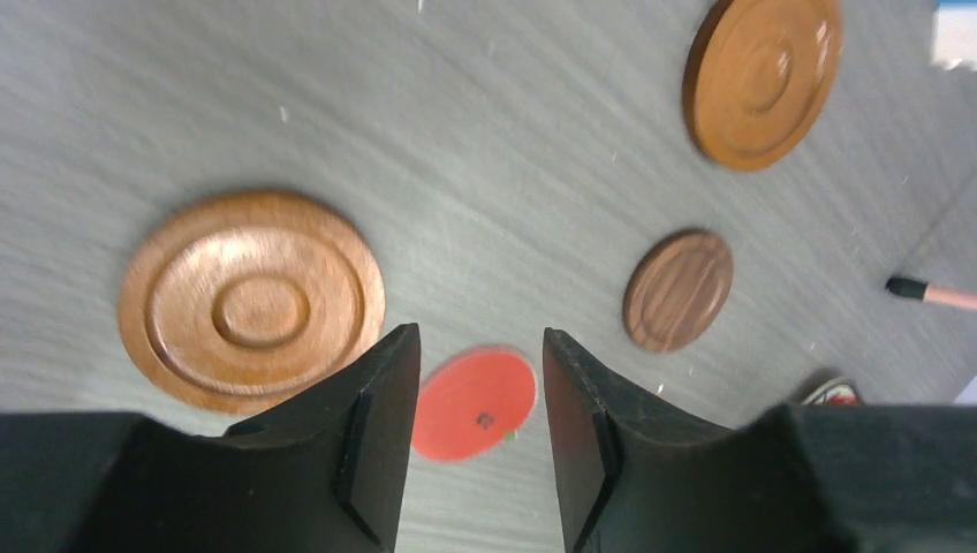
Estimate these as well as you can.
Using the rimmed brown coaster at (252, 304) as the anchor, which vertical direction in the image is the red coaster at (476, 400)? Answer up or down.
down

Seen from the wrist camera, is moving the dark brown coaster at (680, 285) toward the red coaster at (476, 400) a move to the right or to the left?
left

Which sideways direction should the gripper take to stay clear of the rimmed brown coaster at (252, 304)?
right

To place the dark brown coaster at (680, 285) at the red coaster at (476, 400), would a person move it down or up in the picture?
down

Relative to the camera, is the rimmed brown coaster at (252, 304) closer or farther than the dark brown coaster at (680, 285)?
closer

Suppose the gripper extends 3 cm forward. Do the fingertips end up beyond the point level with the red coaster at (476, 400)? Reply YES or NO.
NO

